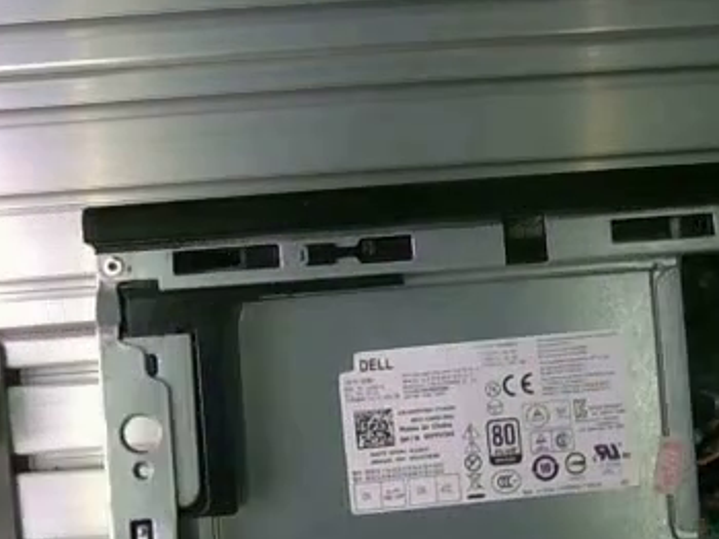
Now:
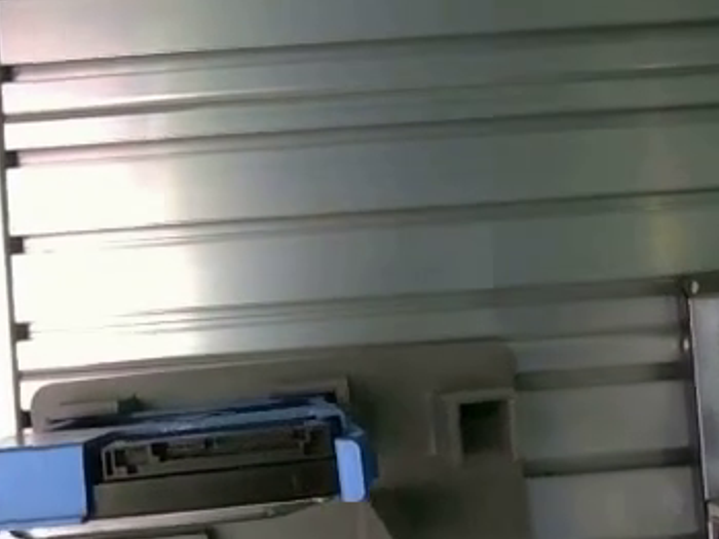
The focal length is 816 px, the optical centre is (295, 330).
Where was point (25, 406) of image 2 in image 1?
out of view
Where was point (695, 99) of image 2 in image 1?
[193, 89]
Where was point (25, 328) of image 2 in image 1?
out of view
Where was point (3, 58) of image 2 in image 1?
out of view
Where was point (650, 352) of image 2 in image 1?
hidden
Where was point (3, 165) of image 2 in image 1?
out of view
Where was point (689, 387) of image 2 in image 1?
hidden
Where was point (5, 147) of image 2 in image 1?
out of view
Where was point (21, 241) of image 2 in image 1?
out of view
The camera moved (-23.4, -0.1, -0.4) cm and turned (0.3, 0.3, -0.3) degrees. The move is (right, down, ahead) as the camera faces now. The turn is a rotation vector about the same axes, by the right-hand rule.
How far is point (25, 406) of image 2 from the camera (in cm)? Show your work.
Match in image 1: out of view, so can't triangulate
Depth ~ 36.7 cm
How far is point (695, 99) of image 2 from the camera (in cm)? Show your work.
Match in image 1: (193, 89)
Lens distortion: small
Corrected for the turn = (193, 89) rotated by (-0.3, -0.3, 0.3) degrees = (190, 93)
Disparity in x = 190 - 695 = -505 px
Pixels from centre = 190 - 295 = -105 px
Depth = (focal length * move right - pixels from centre * move ahead) / disparity = (816 * (-23.4) - (-105) * (-0.4)) / (-505) = (-19094.4 - 42) / (-505) = -19136.4 / (-505) = 37.9 cm
